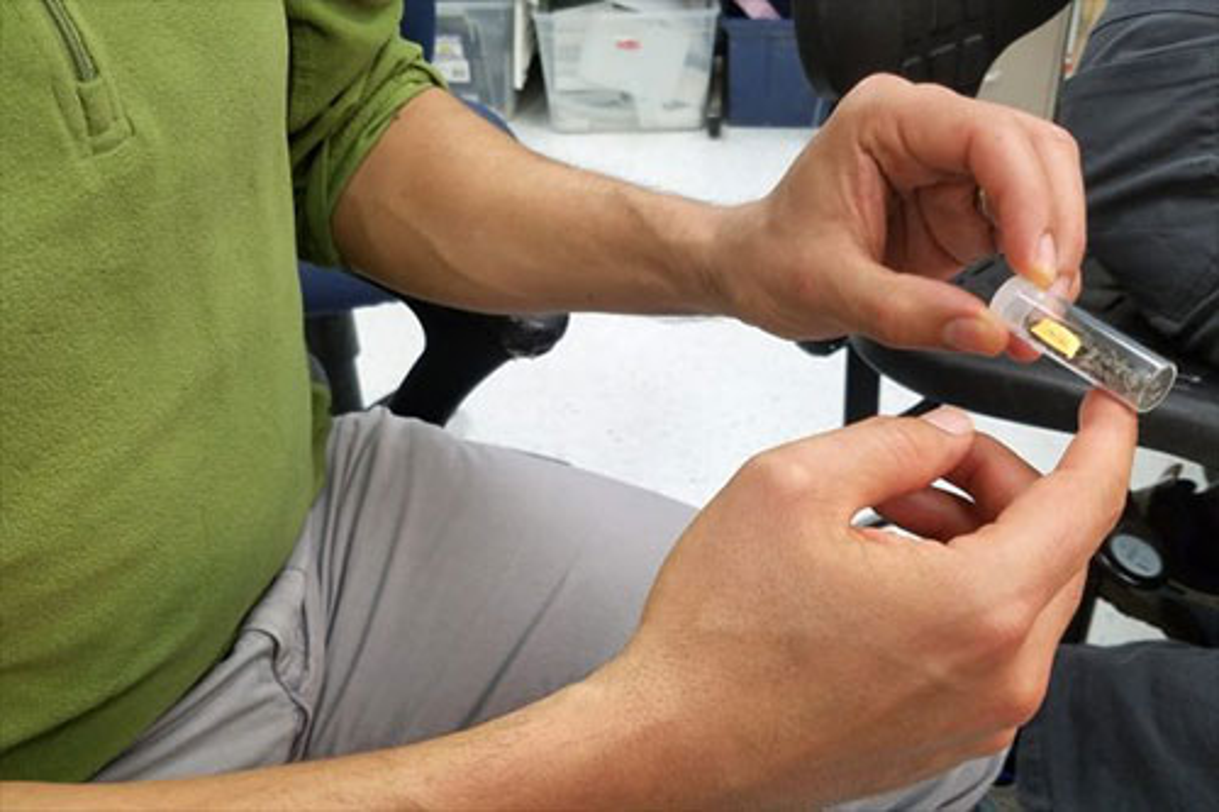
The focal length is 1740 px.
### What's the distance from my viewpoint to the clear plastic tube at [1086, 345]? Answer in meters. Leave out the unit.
0.459

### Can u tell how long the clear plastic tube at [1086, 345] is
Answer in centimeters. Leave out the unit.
5.2

